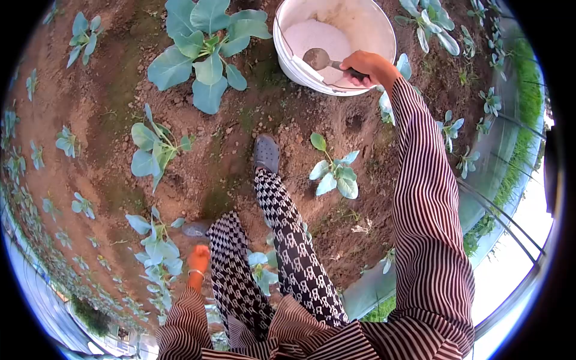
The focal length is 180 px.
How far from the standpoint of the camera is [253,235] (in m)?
0.980

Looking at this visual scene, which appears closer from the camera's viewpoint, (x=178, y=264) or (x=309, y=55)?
(x=309, y=55)

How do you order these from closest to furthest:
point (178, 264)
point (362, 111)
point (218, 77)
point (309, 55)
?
point (218, 77), point (309, 55), point (362, 111), point (178, 264)

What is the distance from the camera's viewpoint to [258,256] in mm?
967

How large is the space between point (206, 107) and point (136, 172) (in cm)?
39.2

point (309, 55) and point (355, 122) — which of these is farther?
point (355, 122)

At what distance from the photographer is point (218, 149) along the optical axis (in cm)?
75.3

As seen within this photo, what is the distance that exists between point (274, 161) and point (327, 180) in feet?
0.788

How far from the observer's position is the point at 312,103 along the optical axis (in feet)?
2.351

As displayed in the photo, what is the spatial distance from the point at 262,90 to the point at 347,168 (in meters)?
0.468

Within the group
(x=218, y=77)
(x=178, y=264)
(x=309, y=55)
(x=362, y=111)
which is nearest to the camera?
(x=218, y=77)

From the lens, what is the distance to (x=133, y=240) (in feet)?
3.225

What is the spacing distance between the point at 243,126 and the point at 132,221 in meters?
0.706

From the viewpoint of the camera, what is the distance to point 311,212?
0.976m

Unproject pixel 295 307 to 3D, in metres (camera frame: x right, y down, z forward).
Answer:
(0.045, 0.329, 0.356)

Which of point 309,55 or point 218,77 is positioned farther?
point 309,55

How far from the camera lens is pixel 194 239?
3.304 ft

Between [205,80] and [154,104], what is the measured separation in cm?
35.5

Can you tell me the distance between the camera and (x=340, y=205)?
3.602ft

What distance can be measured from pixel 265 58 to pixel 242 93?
6.38 inches

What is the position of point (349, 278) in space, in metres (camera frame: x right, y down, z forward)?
(0.740, 1.106, 1.562)

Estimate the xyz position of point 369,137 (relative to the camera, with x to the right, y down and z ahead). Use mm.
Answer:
(464, -174, 841)

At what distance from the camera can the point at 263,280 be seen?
1.008 m
